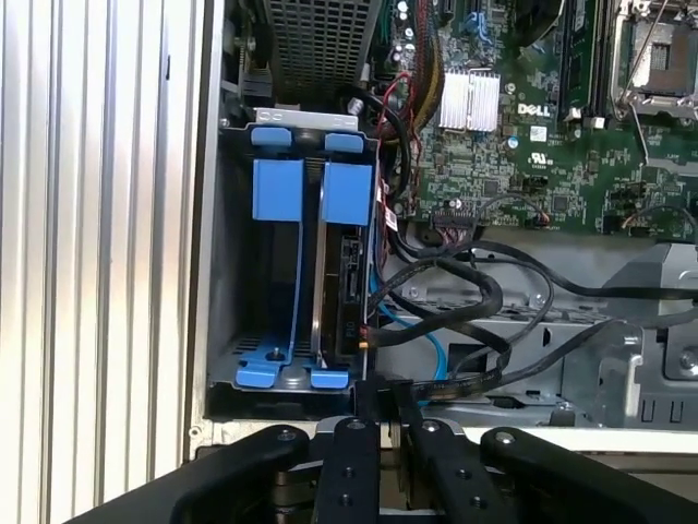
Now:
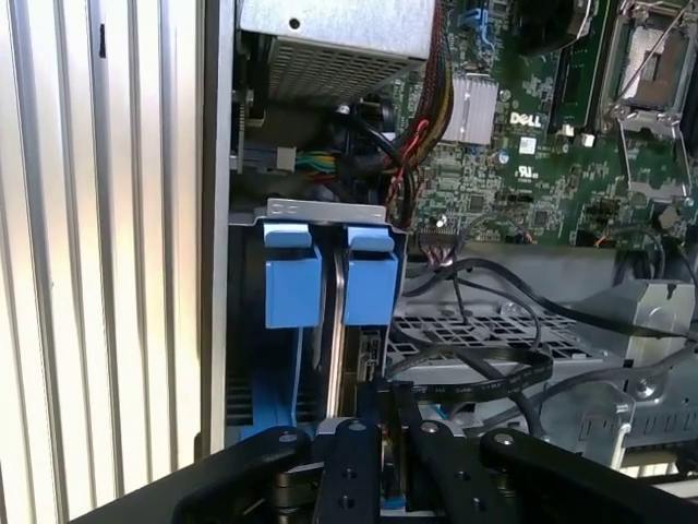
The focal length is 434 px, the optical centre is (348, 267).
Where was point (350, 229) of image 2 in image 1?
[327, 136]
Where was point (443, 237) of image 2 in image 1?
[457, 218]
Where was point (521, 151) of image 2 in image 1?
[532, 138]
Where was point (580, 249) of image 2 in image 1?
[610, 238]
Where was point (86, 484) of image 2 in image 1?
[120, 451]
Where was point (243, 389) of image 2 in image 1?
[256, 337]
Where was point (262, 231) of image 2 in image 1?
[250, 135]
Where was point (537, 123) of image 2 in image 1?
[546, 113]
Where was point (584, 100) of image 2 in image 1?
[585, 83]
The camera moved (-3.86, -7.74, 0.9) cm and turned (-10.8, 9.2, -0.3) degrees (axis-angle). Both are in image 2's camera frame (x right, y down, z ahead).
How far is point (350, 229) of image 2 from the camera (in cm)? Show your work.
Match in image 1: (327, 136)
Lens distortion: small
Corrected for the turn = (327, 136) rotated by (10.8, -9.2, 0.3) degrees = (252, 36)
Disparity in y = 36 - 229 = -193 px
Pixels from centre = 36 - 267 = -231 px
Depth = (focal length · move down - pixels from centre · move ahead) / disparity = (434 · (-7.74) - (-231) · 0.9) / (-193) = (-3359.16 - (-207.9)) / (-193) = -3151.26 / (-193) = 16.3 cm
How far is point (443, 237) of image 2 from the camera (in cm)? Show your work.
Match in image 1: (457, 218)
Lens distortion: small
Corrected for the turn = (457, 218) rotated by (10.8, -9.2, 0.3) degrees = (388, 135)
Disparity in y = 135 - 237 = -102 px
Pixels from centre = 135 - 267 = -132 px
Depth = (focal length · move down - pixels from centre · move ahead) / disparity = (434 · (-7.74) - (-132) · 0.9) / (-102) = (-3359.16 - (-118.8)) / (-102) = -3240.36 / (-102) = 31.8 cm
